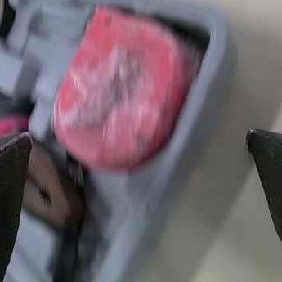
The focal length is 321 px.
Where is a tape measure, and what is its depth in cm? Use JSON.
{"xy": [125, 87], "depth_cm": 10.7}
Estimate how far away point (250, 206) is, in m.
0.09
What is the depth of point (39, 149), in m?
0.14
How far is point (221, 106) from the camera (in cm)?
10.4
